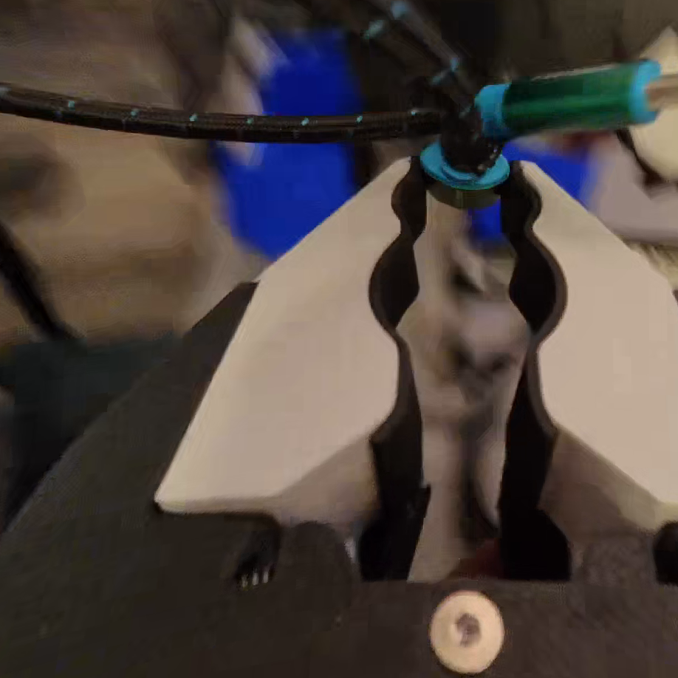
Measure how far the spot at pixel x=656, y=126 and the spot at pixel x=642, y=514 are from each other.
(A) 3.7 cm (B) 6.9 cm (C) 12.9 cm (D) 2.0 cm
(C) 12.9 cm
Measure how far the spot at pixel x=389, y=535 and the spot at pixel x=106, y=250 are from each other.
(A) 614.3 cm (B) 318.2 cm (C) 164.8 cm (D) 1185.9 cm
(C) 164.8 cm
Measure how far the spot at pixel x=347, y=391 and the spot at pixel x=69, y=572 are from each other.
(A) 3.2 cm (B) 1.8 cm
(A) 3.2 cm
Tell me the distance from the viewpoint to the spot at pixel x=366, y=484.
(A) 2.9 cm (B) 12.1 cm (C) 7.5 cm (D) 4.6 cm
(C) 7.5 cm
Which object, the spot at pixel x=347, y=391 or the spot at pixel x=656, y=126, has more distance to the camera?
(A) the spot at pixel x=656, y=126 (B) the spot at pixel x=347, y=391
(A) the spot at pixel x=656, y=126
